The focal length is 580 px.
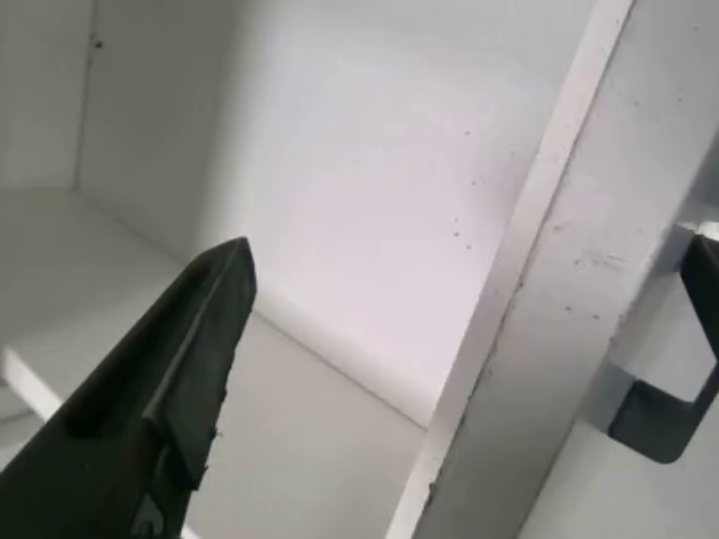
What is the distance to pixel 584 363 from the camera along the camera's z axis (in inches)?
3.99

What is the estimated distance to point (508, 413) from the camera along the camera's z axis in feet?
0.359

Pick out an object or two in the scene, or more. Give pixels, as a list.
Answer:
- black handle (659, 424)

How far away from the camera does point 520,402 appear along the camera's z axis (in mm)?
108

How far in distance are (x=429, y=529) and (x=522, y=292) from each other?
57 millimetres

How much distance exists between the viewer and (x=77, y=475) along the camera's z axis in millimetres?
75

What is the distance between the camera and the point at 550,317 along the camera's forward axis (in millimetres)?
103

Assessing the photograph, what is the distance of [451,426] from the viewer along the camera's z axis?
0.116 m

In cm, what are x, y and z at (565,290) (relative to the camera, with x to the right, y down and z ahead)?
(3.7, 0.4, 10.2)

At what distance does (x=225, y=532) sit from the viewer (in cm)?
22.4

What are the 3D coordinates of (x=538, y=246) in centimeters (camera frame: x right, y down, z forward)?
(3.2, -0.4, 10.3)

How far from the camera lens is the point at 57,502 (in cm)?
7.2
